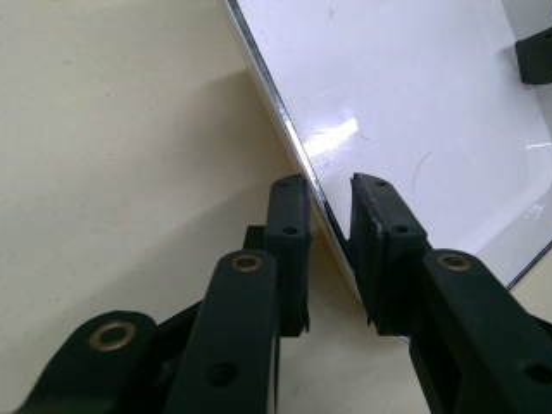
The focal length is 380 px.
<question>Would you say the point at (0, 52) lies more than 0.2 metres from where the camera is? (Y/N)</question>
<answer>N</answer>
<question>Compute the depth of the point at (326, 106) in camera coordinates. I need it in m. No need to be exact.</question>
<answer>0.12</answer>
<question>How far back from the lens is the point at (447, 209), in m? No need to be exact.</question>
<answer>0.14</answer>
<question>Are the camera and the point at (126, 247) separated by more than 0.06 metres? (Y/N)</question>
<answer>Y</answer>
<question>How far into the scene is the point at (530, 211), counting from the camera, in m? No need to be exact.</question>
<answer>0.16</answer>
